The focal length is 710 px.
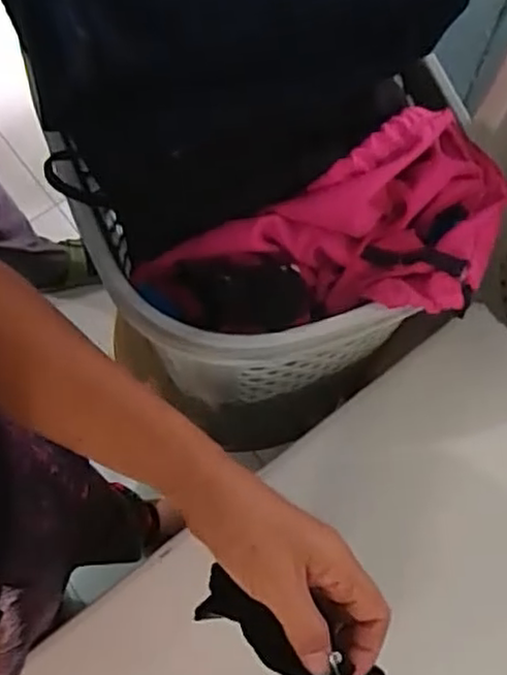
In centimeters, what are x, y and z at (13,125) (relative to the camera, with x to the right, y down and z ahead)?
(-53.3, -46.7, 157.4)

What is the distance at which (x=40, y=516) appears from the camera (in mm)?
489

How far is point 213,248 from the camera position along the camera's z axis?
0.490 m

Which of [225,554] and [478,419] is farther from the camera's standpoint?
[478,419]

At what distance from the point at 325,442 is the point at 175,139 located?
0.293 m

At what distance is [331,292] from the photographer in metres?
0.521

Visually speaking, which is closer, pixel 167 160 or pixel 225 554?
pixel 225 554

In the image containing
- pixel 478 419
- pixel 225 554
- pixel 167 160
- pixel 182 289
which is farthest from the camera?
pixel 478 419

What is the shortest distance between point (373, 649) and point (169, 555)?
0.863 feet

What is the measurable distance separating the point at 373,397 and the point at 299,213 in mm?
191

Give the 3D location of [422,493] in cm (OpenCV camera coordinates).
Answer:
(14.3, 13.4, 59.9)

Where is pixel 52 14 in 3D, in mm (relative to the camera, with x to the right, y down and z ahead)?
(-104, -165, 368)

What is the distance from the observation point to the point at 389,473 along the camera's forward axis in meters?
0.602

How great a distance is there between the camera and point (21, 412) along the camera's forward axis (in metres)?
0.382

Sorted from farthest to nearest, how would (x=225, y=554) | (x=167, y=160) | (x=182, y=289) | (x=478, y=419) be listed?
(x=478, y=419), (x=182, y=289), (x=167, y=160), (x=225, y=554)

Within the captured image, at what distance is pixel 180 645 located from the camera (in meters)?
0.557

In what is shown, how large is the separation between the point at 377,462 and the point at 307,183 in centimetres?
24.9

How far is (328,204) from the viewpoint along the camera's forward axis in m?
0.498

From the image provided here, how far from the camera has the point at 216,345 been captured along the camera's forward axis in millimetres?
482

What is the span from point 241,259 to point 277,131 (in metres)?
0.098

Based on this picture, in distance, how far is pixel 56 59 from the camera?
396 millimetres

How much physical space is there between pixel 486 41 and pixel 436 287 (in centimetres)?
42.4
